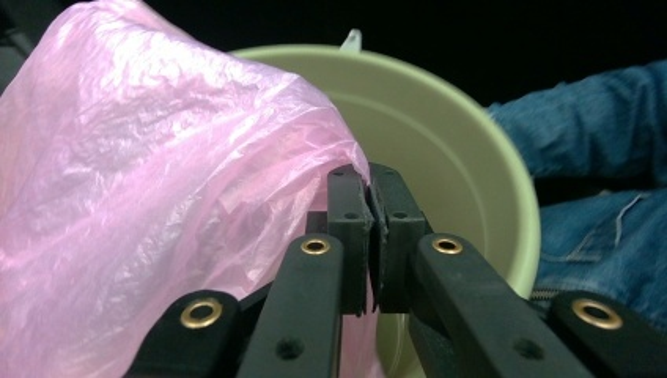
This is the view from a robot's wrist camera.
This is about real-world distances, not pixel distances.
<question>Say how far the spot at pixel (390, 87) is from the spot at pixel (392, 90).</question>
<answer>around 0.2 cm</answer>
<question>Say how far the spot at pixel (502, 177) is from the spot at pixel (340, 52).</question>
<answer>around 12.6 cm</answer>
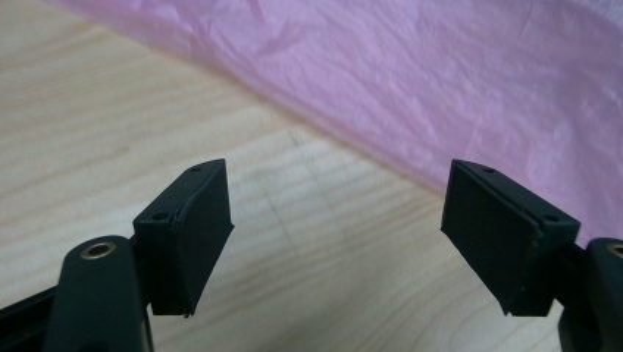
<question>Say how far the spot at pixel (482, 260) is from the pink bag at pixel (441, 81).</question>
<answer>around 12.1 cm</answer>
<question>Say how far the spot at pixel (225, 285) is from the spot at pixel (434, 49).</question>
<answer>around 17.2 cm</answer>
